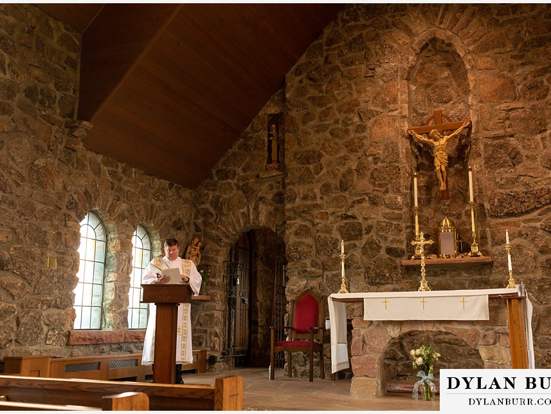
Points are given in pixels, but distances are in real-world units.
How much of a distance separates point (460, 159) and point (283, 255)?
391 cm

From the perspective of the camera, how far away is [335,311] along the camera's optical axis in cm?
539

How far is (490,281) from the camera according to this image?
21.0 feet

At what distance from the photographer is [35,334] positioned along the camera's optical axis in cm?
559

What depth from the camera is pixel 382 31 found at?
294 inches

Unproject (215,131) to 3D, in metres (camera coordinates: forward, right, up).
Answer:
(7.94, -0.85, 1.07)

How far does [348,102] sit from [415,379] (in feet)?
11.9

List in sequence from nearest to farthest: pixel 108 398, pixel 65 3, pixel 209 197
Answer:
1. pixel 108 398
2. pixel 65 3
3. pixel 209 197

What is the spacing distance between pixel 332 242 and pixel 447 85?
2596mm

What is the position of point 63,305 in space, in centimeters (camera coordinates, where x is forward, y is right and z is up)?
(600, -228, -106)

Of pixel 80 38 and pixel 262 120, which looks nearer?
pixel 80 38

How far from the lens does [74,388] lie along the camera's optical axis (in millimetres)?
2465

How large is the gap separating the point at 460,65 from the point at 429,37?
0.55 m

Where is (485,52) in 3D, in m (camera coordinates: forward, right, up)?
(6.93, 2.62, 1.93)

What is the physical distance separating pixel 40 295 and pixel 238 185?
3.37 meters

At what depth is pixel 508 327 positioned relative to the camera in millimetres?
4550

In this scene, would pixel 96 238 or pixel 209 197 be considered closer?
pixel 96 238

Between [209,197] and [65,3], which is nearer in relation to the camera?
[65,3]

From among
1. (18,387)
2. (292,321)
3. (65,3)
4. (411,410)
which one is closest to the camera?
(18,387)

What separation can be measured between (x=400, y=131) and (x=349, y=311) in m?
2.38

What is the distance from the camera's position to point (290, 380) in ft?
22.2

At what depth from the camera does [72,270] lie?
6.17m

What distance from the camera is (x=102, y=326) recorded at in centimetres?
674
